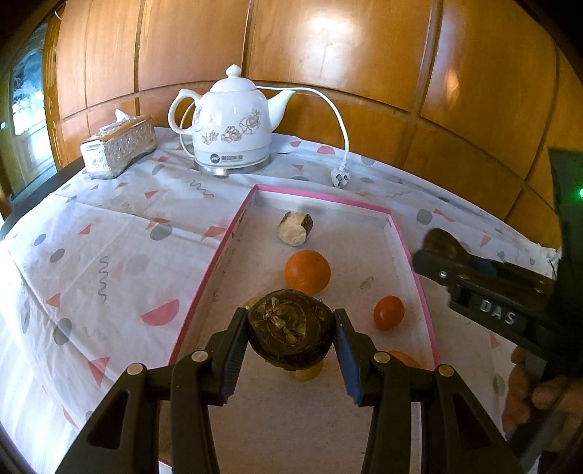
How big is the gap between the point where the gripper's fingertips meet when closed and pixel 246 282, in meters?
0.080

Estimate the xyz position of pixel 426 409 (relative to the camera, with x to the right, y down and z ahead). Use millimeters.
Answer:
(50, 56, 55)

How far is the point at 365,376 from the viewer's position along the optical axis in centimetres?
6.8

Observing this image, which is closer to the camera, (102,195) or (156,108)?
(102,195)

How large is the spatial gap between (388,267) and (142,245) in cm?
28.6

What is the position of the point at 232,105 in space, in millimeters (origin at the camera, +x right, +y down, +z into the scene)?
(-90, -235, 289)

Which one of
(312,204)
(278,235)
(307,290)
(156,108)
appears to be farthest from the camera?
(156,108)

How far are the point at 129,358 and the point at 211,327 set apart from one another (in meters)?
0.078

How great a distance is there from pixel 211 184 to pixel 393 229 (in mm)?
265

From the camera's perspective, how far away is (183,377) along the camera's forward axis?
6.1cm

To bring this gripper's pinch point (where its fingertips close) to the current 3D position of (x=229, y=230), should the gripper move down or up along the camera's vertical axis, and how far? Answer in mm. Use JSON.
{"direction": "up", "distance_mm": 57}

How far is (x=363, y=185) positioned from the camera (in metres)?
0.390

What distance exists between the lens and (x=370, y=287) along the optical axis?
213 mm

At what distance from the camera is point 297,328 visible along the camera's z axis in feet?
0.333

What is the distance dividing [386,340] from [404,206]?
252 mm

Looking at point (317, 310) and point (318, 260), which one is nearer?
point (317, 310)

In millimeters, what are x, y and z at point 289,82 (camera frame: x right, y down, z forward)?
(0, -367, 379)

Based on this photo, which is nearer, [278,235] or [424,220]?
[278,235]

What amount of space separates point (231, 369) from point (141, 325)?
13.2 centimetres

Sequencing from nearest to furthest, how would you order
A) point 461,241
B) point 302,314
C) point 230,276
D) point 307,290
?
point 302,314
point 307,290
point 230,276
point 461,241

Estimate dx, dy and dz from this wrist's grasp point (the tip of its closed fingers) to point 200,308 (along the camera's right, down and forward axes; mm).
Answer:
(-67, 7, 25)

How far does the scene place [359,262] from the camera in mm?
237

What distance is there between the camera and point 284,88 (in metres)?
0.386

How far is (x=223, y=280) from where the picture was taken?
0.199 metres

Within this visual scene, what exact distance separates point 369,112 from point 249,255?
1.305 feet

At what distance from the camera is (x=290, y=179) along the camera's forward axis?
1.108ft

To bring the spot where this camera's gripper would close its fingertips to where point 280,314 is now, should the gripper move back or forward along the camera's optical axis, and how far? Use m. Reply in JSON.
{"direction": "back", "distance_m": 0.025}
